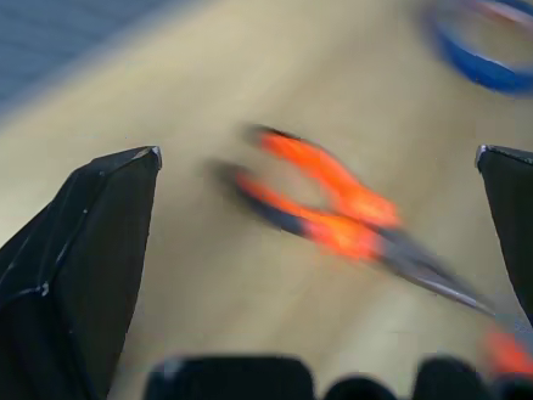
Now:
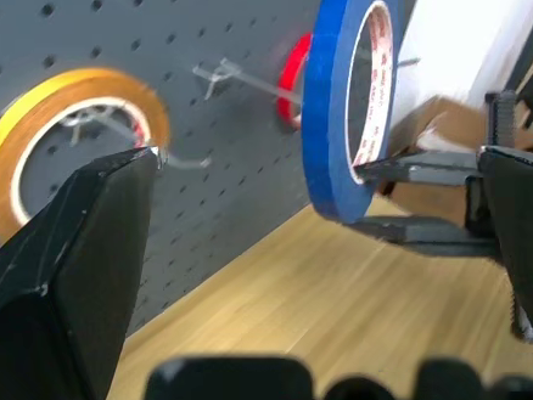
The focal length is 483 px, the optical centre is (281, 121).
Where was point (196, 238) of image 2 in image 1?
out of view
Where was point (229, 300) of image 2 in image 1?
[257, 9]
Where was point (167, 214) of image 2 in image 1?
out of view
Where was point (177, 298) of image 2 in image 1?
[196, 4]
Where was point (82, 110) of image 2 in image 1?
out of view
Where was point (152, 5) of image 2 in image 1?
out of view
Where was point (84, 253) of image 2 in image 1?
on the gripper
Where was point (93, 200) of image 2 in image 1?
on the gripper
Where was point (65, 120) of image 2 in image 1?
out of view
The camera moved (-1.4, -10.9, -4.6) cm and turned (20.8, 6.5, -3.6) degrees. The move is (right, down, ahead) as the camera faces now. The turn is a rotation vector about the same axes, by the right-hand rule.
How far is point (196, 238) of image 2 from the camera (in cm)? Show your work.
Same point in image 1: out of view, so can't triangulate
Depth by eye ≈ 38.1 cm
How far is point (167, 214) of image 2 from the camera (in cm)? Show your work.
Same point in image 1: out of view, so can't triangulate
Depth by eye ≈ 33.4 cm
